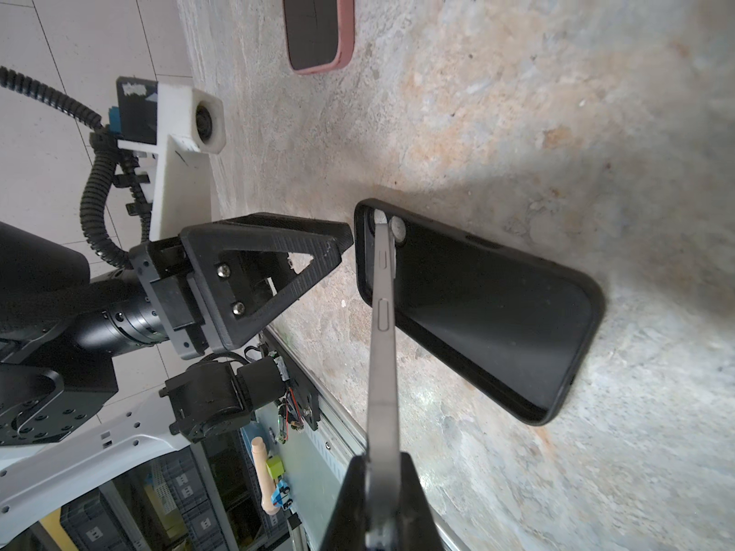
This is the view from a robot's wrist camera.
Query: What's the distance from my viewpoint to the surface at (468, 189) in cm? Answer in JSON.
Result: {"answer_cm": 15.3}
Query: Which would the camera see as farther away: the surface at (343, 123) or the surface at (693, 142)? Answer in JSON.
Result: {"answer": "surface at (343, 123)"}
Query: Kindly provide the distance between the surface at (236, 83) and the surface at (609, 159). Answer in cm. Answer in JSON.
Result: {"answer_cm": 38.6}
